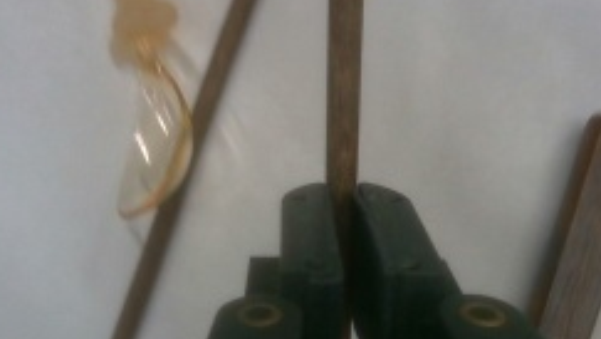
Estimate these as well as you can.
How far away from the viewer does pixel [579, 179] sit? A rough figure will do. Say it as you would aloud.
Thirteen centimetres.
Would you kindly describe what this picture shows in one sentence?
A dark gripper is closed around a thin brown stick above a pale surface, with a see-through amber-edged spoon-like object and other brown pieces nearby.
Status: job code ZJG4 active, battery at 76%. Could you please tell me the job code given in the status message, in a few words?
The job code is ZJG4.
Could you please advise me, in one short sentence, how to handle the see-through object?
Grip it gently, as it looks thin and might crack or bend.
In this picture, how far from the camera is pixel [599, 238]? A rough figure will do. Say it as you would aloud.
Thirteen centimetres.
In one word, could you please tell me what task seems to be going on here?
Grasping
